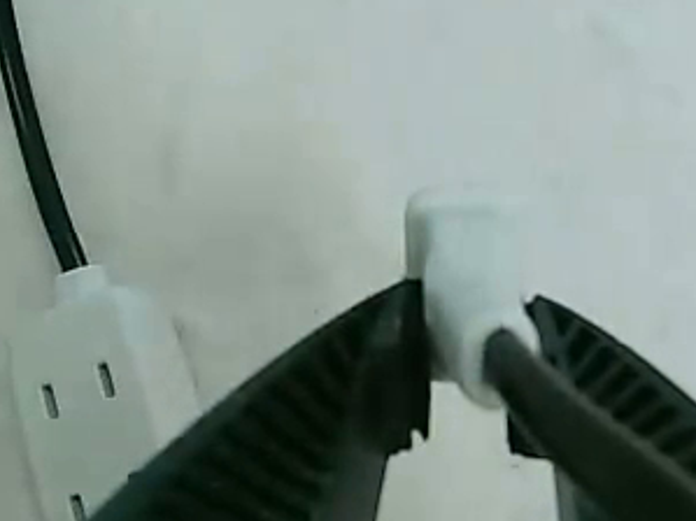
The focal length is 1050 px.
**Estimate how far from the lens the white plug near (462, 257) is. Answer in cm.**
Roughly 13.5 cm from the viewpoint.

**I'm wondering how far the spot at pixel (94, 117) is from the white plug near (462, 257). Answer in cm.**
Roughly 13.3 cm in a straight line.

**what is distance of the spot at pixel (94, 117) to the camera
Answer in cm.**
About 24.3 cm.

**am i right that the spot at pixel (538, 394) is further from camera than the spot at pixel (189, 170)
Yes or no?**
no

**Tell me the distance between the spot at pixel (189, 170) and the spot at pixel (538, 394). Answer in cm.**
It comes to 14.5 cm.

**Depth of the spot at pixel (436, 454) from the viewer in cm?**
About 21.6 cm.

**What is the depth value of the spot at pixel (29, 194) in cm?**
Around 24.6 cm.

**does the spot at pixel (455, 464) sit further than 10 cm away from the lens
Yes or no?**
yes

